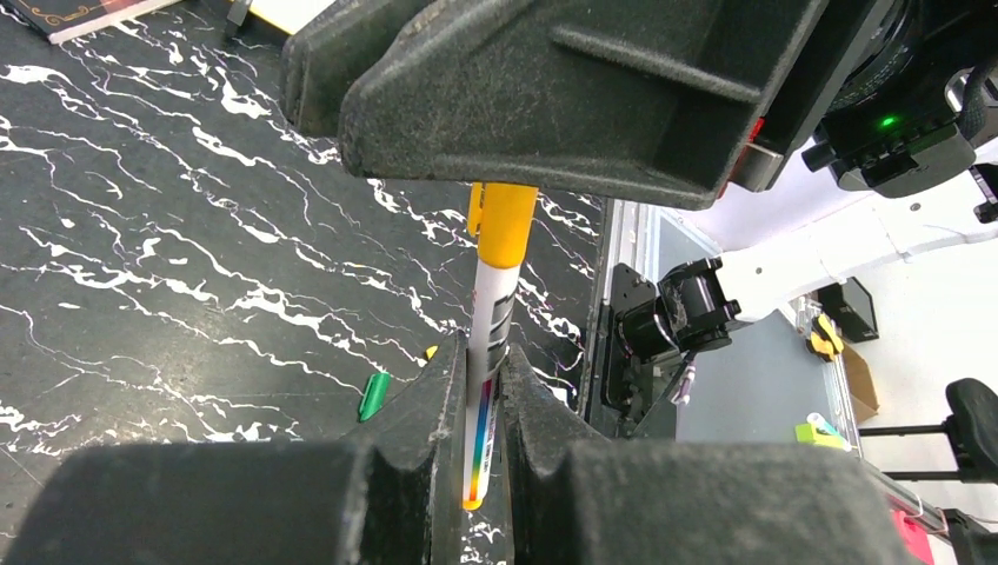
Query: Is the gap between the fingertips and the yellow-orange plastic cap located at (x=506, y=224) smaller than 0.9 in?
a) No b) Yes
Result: a
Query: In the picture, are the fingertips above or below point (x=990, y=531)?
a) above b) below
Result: a
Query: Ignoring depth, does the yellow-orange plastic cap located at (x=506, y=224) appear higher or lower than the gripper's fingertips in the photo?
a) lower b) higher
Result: b
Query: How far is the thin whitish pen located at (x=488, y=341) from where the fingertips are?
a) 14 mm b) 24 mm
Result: b
